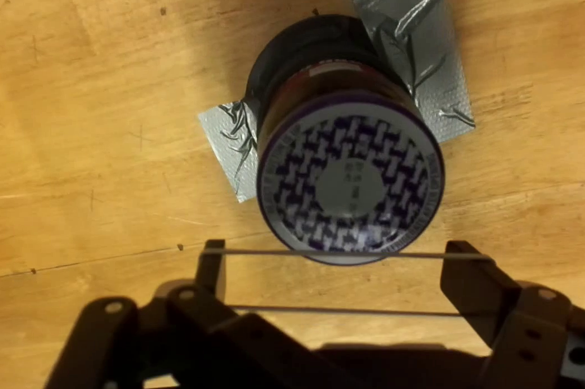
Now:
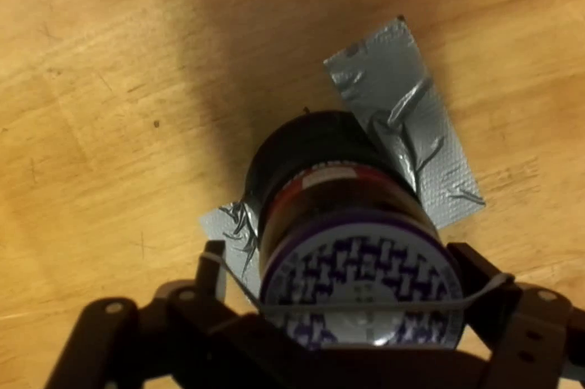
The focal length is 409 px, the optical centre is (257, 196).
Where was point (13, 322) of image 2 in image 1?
[10, 202]
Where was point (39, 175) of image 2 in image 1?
[41, 55]
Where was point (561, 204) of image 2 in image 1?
[546, 133]
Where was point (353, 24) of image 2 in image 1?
out of view
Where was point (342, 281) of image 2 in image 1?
[336, 157]
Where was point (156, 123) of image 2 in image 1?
[162, 10]
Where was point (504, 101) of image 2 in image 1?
[511, 22]
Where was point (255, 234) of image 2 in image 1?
[252, 135]
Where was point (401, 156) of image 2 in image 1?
[402, 71]
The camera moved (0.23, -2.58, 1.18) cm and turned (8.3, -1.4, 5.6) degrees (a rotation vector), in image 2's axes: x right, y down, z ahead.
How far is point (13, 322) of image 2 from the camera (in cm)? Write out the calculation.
In image 1: (10, 202)
Lens distortion: small
Corrected for the turn = (10, 202) rotated by (-8.3, 1.4, -5.6) degrees = (24, 285)
Disparity in y = 285 − 322 = -37 px
Pixels from centre = 285 − 196 = 89 px
Depth = (focal length × move down − pixels from centre × move ahead) / disparity = (409 × (-2.58) − 89 × 1.18) / (-37) = (-1055.22 − 105.02) / (-37) = -1160.24 / (-37) = 31.4 cm
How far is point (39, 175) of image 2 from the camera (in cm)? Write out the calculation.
In image 1: (41, 55)
Lens distortion: small
Corrected for the turn = (41, 55) rotated by (-8.3, 1.4, -5.6) degrees = (51, 140)
Disparity in y = 140 − 175 = -35 px
Pixels from centre = 140 − 196 = -56 px
Depth = (focal length × move down − pixels from centre × move ahead) / disparity = (409 × (-2.58) − (-56) × 1.18) / (-35) = (-1055.22 − (-66.08)) / (-35) = -989.14 / (-35) = 28.3 cm
